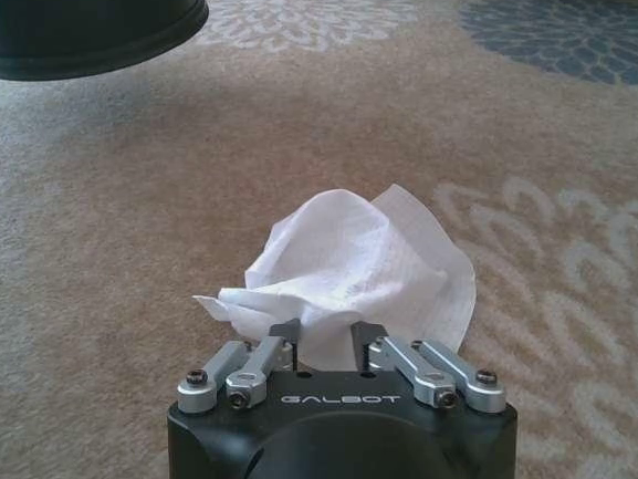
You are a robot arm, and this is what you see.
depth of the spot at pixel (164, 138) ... 0.387 m
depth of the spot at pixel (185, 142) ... 0.385 m
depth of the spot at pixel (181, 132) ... 0.396 m
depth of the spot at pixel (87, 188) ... 0.332 m
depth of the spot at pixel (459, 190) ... 0.339 m
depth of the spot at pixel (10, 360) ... 0.223 m
